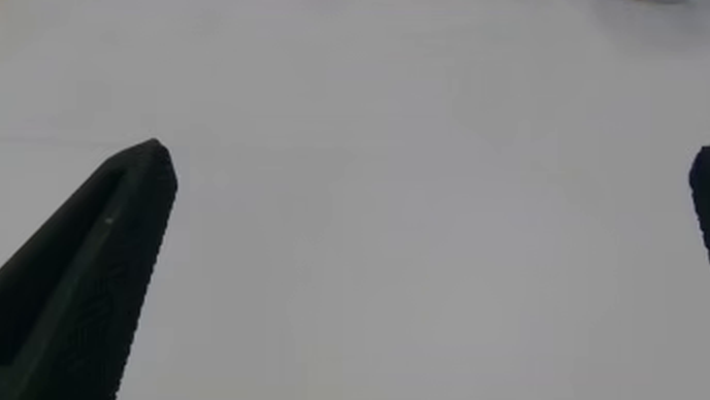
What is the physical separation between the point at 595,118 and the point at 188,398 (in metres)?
0.261

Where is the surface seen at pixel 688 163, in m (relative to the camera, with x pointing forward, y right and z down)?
(0.348, 0.177, -0.019)

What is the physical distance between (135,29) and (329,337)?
24.6 cm

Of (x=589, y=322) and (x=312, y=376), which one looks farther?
(x=589, y=322)

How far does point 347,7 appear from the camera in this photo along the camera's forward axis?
442 millimetres

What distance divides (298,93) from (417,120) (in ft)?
0.223

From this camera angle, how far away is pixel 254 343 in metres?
0.258

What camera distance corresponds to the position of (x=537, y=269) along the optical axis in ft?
0.955

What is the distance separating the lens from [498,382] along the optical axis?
9.90 inches

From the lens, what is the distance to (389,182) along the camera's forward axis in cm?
32.6

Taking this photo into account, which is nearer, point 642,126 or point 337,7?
point 642,126

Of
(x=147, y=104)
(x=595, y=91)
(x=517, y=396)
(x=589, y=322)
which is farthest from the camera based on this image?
(x=595, y=91)

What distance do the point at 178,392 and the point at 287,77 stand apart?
197 millimetres

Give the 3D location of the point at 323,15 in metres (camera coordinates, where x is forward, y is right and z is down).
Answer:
(0.431, -0.020, -0.119)

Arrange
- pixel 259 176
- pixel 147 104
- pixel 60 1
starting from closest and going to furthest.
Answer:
pixel 259 176 < pixel 147 104 < pixel 60 1

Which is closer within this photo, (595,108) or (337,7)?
(595,108)

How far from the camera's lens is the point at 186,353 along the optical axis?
0.254m

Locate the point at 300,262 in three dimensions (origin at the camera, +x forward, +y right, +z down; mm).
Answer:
(287, -23, 27)

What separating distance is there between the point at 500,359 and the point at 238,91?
0.203 m

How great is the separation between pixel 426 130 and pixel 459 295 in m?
0.108

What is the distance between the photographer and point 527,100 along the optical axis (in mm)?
380

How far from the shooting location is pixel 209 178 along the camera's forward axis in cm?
32.0

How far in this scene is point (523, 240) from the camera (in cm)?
30.3
